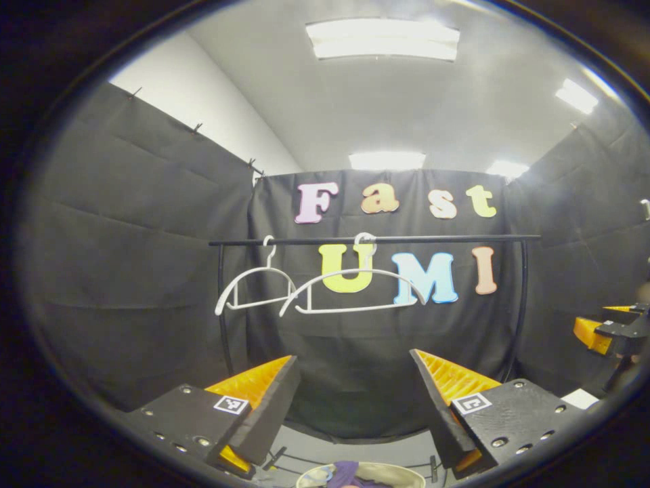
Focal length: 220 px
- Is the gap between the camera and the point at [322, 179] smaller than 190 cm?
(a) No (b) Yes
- (b) Yes
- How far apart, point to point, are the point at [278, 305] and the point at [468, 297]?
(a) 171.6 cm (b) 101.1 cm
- (b) 101.1 cm
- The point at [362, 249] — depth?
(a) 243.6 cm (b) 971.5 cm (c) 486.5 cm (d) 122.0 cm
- (d) 122.0 cm
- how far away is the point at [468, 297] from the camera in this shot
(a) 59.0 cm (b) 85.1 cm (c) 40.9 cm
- (b) 85.1 cm
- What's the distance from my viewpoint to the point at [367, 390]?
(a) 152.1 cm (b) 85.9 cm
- (b) 85.9 cm
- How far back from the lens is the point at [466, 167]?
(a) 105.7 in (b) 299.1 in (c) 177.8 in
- (a) 105.7 in
